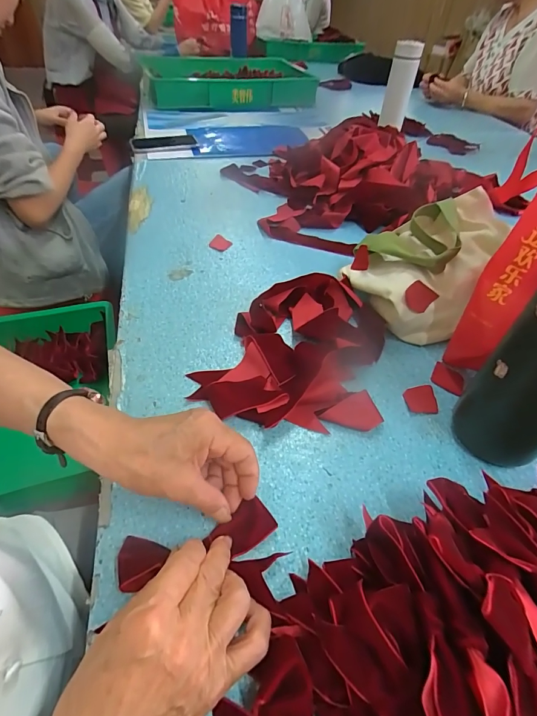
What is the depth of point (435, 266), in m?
0.441
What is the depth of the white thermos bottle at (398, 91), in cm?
92.5
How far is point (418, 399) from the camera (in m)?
0.394
